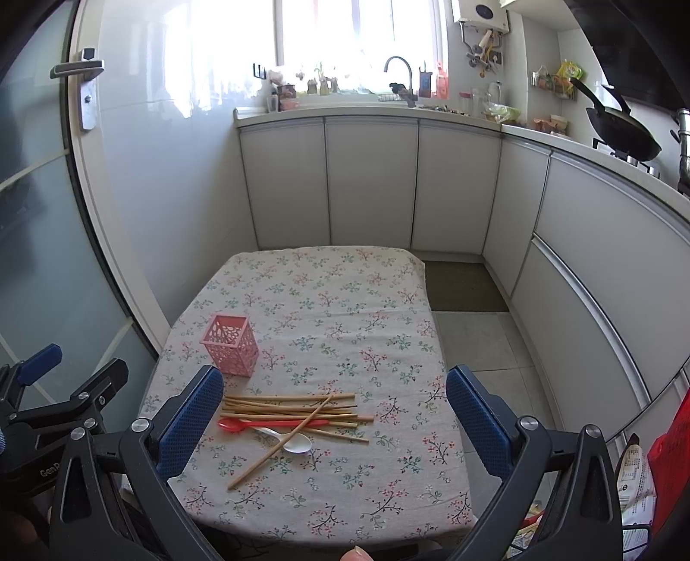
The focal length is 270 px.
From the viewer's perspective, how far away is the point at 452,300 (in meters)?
1.121

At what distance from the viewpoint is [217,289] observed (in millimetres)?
704

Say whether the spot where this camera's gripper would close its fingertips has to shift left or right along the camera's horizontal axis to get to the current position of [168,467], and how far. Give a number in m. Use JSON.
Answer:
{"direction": "left", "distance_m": 0.057}

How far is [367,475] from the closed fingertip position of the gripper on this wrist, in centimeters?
31.9

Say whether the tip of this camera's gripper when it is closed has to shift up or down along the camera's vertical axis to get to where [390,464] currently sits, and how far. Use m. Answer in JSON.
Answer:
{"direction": "down", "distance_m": 0.233}

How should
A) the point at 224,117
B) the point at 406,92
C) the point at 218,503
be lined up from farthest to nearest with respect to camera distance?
the point at 406,92 → the point at 224,117 → the point at 218,503

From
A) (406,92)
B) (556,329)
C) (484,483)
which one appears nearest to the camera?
(484,483)

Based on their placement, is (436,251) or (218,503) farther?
(436,251)

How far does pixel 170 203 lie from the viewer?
0.677m

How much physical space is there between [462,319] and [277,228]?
38.93 inches

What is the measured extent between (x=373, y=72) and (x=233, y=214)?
1.235 meters

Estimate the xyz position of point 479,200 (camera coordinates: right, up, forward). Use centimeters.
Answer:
(68.8, 44.1, 109.1)

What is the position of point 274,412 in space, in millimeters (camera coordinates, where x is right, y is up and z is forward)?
(-110, -211, 419)

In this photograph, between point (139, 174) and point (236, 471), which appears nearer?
point (236, 471)

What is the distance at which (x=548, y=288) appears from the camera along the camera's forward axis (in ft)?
2.261

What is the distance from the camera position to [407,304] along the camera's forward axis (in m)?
0.631

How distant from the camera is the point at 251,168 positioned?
1.127m

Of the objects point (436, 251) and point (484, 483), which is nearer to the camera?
point (484, 483)

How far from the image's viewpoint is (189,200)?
76.8cm

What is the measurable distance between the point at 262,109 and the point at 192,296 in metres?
1.106

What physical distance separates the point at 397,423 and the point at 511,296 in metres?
0.891

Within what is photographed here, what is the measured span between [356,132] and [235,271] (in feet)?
2.511

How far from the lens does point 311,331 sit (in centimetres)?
58.1

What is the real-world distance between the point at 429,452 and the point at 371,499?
0.119 metres

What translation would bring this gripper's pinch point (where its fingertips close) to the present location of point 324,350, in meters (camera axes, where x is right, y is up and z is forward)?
(-0.028, -0.084, 0.404)

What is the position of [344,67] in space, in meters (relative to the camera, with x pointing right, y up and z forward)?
(0.049, 1.403, 1.223)

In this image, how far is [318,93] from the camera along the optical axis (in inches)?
52.33
